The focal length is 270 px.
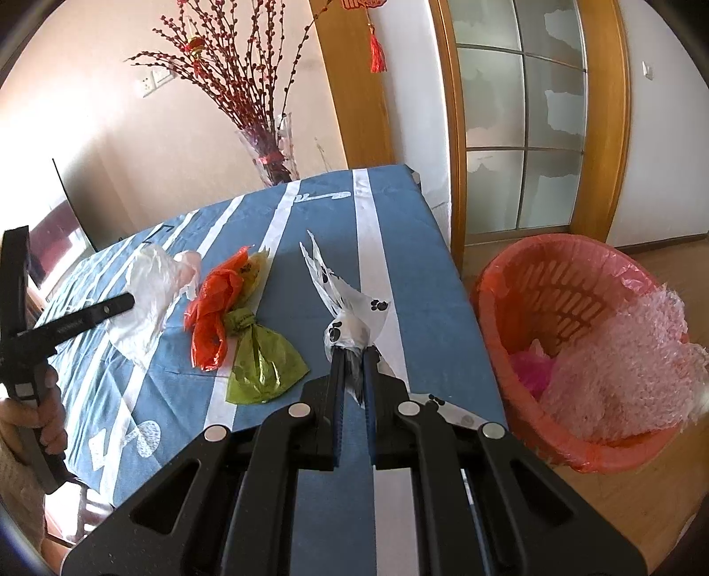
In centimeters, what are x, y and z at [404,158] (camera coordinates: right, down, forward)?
(17.5, -44.8, 85.9)

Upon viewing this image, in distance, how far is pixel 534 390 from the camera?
0.298 meters

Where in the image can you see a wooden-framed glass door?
[523,124]

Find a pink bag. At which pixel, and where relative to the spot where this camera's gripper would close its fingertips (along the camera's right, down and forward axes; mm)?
(533, 371), offset (252, 80, 182)

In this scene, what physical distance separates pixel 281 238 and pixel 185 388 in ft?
0.755

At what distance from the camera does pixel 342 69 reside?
62.7cm

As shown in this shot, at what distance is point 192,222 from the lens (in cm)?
50.4

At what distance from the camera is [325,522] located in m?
0.117

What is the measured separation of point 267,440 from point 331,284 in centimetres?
8.9

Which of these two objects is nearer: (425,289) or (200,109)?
(425,289)

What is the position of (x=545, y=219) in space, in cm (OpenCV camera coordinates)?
(116.0, -41.6, 132.4)

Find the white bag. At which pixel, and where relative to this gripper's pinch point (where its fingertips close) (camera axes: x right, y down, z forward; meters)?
[150, 288], offset (-0.193, -0.036, 0.078)

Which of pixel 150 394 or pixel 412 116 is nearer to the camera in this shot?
pixel 150 394

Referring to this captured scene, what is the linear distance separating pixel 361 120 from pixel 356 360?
847 mm

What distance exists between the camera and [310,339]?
8.83 inches

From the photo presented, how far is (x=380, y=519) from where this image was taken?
11.5 centimetres

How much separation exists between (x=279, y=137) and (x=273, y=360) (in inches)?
20.37

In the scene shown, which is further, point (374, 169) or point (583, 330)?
point (374, 169)

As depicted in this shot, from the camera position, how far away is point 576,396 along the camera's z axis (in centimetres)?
23.7

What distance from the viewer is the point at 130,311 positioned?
197 millimetres
